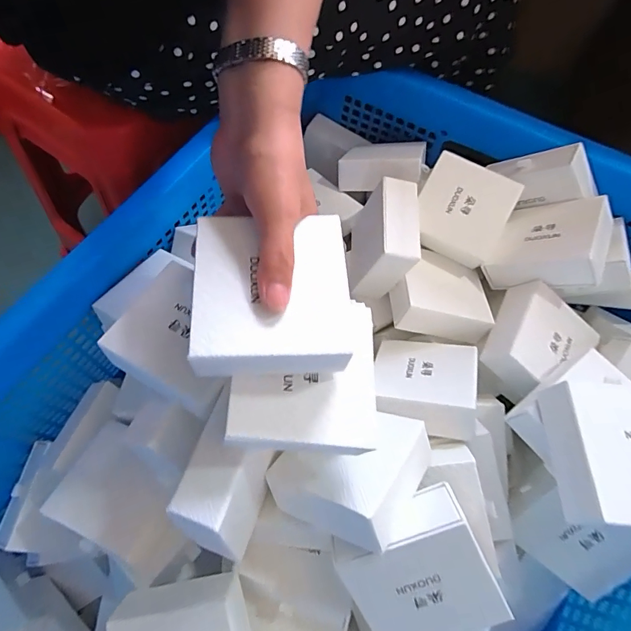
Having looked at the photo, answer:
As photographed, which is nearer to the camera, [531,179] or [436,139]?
[531,179]

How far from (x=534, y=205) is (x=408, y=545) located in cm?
36.6

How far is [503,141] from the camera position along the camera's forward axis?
1.561 feet

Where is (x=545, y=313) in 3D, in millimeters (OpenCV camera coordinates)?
(214, -4, 418)

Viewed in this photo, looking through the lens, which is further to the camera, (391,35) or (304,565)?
(391,35)

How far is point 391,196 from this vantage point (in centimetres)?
40.7

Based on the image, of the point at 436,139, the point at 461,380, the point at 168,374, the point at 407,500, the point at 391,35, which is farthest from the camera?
the point at 436,139

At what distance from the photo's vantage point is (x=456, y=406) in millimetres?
350

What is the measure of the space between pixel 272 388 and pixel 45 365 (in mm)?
239

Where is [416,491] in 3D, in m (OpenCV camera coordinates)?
(0.069, 0.124, 0.310)

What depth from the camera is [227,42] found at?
0.760 feet

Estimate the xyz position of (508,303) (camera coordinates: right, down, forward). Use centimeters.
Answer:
(18.7, -1.4, 43.2)

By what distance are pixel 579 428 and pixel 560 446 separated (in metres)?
0.025

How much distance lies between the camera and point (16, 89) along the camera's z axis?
44.6 centimetres

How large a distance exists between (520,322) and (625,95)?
108.3cm

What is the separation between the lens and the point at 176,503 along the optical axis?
0.245 meters

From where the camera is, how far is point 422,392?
1.221 ft

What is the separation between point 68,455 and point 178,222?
25.0 centimetres

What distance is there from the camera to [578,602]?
438 mm

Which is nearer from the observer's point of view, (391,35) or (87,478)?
(87,478)

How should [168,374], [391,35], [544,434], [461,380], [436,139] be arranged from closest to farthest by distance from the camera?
[168,374] → [544,434] → [461,380] → [391,35] → [436,139]

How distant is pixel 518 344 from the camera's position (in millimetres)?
394

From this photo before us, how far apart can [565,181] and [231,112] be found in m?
0.359
